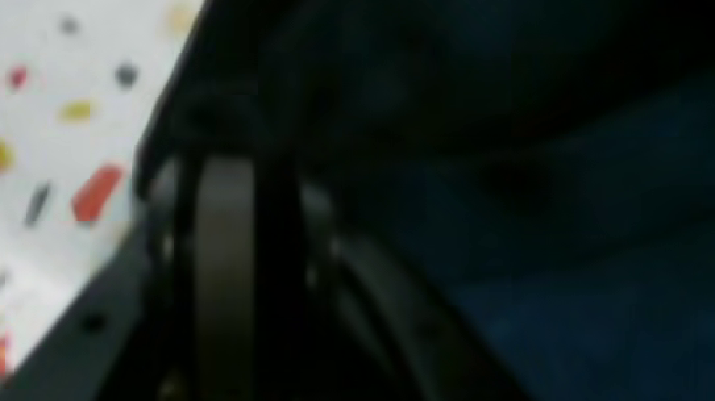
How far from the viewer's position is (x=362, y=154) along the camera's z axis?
0.547 ft

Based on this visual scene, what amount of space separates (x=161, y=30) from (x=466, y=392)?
0.136m

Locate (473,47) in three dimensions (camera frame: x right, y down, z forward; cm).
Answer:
(2.4, -3.2, 16.5)

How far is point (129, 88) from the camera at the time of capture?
181mm

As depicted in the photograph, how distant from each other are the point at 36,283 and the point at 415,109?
0.370 feet

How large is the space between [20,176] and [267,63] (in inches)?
3.05

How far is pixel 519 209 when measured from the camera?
6.68 inches

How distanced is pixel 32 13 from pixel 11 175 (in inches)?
1.67

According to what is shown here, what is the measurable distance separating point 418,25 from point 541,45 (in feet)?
0.088

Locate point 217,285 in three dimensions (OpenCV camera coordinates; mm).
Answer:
(-18, 11, 90)

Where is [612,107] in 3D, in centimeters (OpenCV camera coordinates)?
(5.5, -2.0, 16.9)

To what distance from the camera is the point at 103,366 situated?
0.071 m

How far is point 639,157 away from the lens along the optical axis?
0.170 metres

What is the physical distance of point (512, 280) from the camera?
17.2 cm

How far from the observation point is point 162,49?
0.585ft

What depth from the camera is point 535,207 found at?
170 millimetres

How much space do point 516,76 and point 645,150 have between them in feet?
0.107

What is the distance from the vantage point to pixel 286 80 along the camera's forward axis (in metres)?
0.163
